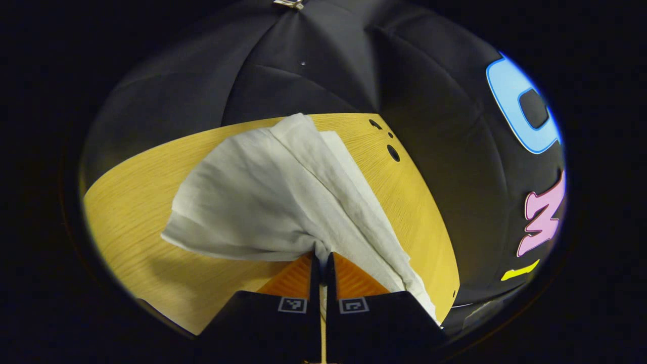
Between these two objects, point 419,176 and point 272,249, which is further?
point 419,176

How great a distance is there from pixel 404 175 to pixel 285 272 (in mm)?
357

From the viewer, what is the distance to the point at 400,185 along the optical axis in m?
0.317

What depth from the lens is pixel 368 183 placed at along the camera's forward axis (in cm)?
23.6

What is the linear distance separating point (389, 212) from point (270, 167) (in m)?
0.200

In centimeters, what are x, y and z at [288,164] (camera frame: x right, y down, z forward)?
(-3.4, -2.4, 15.9)

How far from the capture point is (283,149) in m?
0.162

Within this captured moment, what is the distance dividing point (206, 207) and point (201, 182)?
2.3 centimetres

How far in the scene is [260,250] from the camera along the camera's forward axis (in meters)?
0.112

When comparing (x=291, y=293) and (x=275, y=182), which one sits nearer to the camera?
(x=291, y=293)

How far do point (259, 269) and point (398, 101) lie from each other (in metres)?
0.537

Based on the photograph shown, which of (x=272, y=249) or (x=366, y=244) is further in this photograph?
(x=366, y=244)

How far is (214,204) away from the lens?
10.5 cm

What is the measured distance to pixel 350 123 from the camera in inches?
11.89

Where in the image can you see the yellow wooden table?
[132,212]

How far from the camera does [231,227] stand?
10.6 centimetres

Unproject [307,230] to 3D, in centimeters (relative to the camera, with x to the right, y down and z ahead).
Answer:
(-1.4, 4.6, 13.6)

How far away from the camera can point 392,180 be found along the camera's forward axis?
0.992 ft
